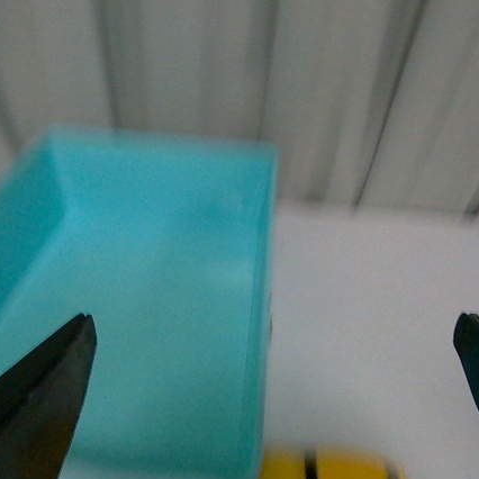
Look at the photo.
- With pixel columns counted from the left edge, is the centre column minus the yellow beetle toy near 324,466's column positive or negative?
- negative
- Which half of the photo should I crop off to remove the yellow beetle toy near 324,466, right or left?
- right
